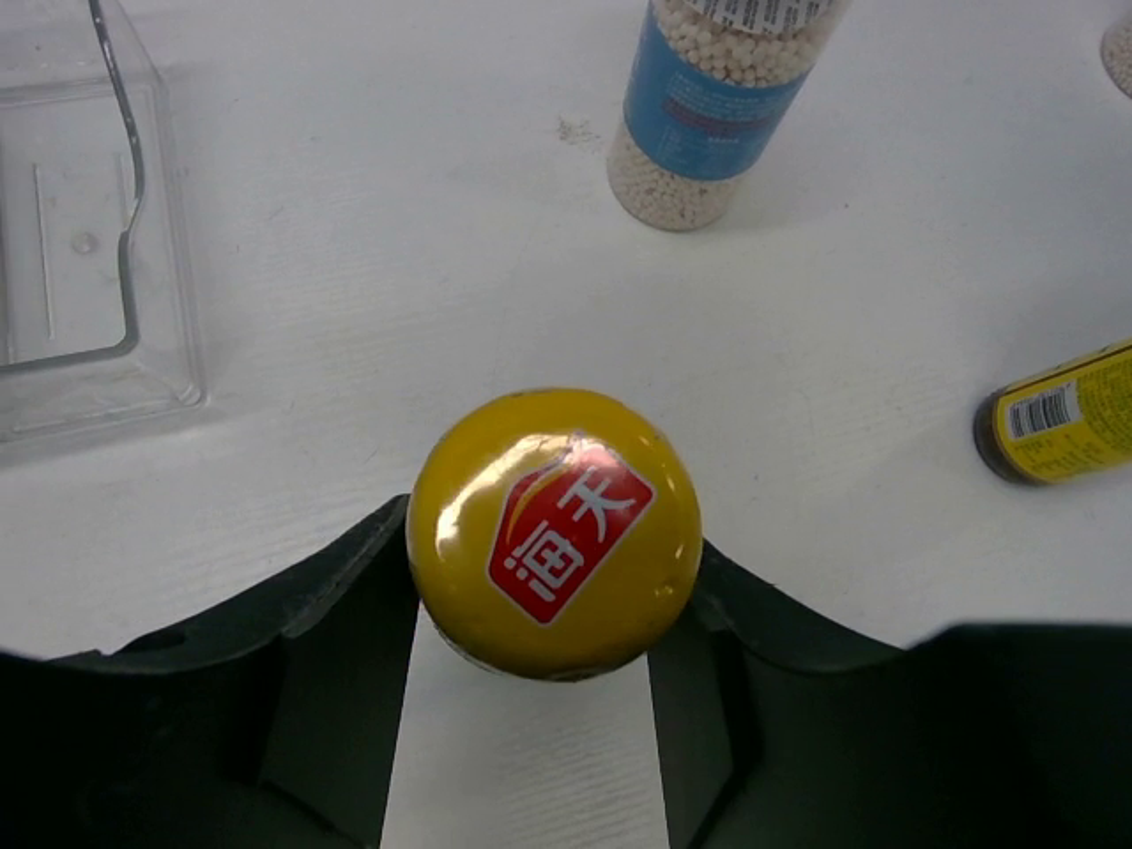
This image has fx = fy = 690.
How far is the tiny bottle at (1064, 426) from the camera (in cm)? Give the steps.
Actual size ≈ 3.9 cm
Edges: (1047, 372), (1080, 473)
Size in pixels = sqrt((1080 - 1047)^2 + (473 - 372)^2) = 106 px
Distance = focal length * actual size / size in pixels = 690 * 3.9 / 106 = 25.4 cm
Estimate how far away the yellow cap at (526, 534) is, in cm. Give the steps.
Actual size ≈ 4.2 cm
Edges: (407, 534), (701, 534)
Size in pixels = 701 - 407 = 294 px
Distance = focal length * actual size / size in pixels = 690 * 4.2 / 294 = 9.9 cm
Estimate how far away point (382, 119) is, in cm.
29.9
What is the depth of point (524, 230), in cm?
29.2
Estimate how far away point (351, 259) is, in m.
0.28
